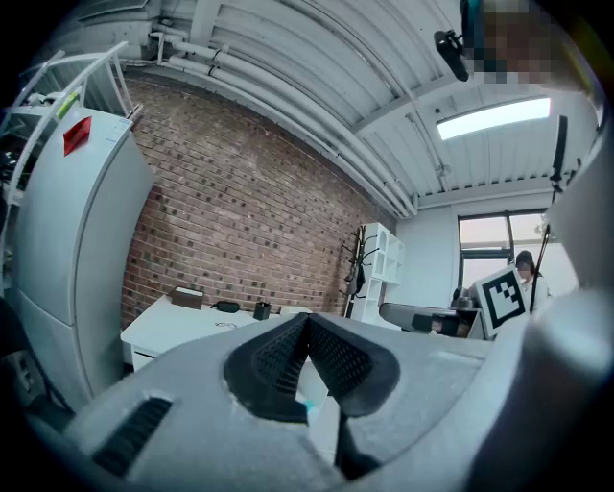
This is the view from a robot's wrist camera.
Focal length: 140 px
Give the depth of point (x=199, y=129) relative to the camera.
around 85.2 cm
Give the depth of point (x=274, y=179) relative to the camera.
around 126.6 cm
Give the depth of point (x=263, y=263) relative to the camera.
around 118.5 cm
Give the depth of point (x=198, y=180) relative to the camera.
around 89.1 cm
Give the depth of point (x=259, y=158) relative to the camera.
around 117.8 cm
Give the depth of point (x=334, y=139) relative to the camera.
around 134.7 cm
